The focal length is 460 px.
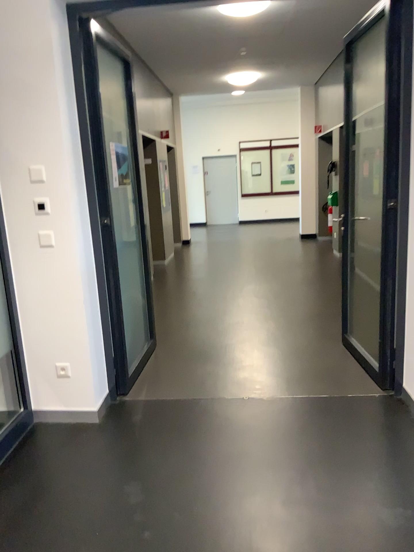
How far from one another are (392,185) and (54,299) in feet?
6.93

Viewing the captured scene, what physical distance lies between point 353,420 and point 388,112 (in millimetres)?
1819

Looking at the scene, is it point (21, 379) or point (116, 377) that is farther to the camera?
point (116, 377)

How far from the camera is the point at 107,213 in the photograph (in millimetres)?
2908

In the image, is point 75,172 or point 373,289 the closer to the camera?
point 75,172

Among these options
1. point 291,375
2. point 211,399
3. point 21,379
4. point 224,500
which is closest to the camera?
point 224,500

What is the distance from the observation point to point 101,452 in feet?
8.22

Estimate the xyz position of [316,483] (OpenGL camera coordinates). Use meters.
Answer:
(0.51, -0.98, -2.16)

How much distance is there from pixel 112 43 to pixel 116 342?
2019mm

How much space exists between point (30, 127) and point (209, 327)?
2553 mm

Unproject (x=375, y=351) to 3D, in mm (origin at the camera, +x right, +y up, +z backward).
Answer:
(1183, -545, -3254)

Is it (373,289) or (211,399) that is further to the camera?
(373,289)

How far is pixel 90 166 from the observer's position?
279cm

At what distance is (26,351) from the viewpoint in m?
2.80

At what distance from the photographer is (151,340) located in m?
4.05

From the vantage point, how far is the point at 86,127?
108 inches

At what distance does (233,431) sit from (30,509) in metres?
1.11

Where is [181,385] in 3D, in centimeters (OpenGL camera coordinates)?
(-19, -79, -328)

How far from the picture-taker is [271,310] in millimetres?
4848

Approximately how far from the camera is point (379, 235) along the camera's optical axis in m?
3.06

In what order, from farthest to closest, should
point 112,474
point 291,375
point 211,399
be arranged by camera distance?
1. point 291,375
2. point 211,399
3. point 112,474

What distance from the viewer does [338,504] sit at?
79.4 inches

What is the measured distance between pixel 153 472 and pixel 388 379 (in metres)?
1.62
